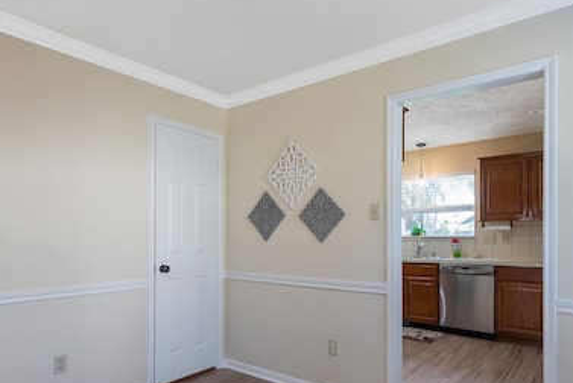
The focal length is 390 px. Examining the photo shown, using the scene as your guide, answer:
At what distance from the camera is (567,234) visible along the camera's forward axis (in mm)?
1937

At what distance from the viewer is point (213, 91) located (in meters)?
3.60

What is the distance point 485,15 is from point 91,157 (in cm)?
266

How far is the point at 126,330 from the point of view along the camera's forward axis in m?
2.85

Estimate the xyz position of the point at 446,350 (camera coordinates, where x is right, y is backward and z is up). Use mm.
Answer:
(1721, -3921, -1714)

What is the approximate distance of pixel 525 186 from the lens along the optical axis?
4.60 metres

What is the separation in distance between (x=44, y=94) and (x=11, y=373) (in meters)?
1.72

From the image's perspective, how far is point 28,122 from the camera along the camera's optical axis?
2.51 metres

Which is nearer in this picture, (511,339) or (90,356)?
(90,356)

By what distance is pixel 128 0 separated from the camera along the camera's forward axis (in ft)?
7.45

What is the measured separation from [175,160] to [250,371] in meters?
1.94

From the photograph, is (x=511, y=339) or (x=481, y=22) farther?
(x=511, y=339)

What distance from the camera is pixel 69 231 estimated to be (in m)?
2.62

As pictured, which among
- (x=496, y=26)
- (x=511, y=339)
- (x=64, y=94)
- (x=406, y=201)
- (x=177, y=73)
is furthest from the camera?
(x=406, y=201)

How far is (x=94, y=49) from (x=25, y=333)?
1.91 m

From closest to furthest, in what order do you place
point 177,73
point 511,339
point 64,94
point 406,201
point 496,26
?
point 496,26
point 64,94
point 177,73
point 511,339
point 406,201

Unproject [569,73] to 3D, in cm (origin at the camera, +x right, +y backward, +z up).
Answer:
(148, -202, 60)

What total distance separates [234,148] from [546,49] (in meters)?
2.48

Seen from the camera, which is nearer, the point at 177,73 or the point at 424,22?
the point at 424,22

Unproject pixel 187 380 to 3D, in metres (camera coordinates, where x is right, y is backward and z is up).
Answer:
(-0.83, -3.19, -1.62)

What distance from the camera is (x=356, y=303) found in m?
2.73

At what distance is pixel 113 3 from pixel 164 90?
3.30 feet

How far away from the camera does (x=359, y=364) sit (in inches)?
104
